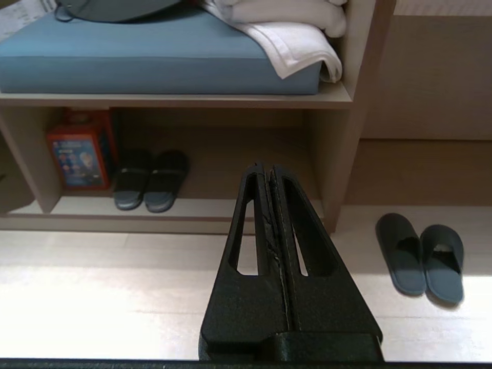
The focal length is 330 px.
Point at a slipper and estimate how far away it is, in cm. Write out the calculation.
Position in the image: (398, 241)
Endpoints: (386, 260), (421, 248)
Size in the image = √((421 - 386)² + (260 - 248)²) = 37 px
Real size ≈ 10.4 cm
Depth = focal length × real size / size in the image = 330 × 10.4 / 37 = 92.8 cm
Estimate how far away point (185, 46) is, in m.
0.698
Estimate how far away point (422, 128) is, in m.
1.315
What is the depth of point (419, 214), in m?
1.034
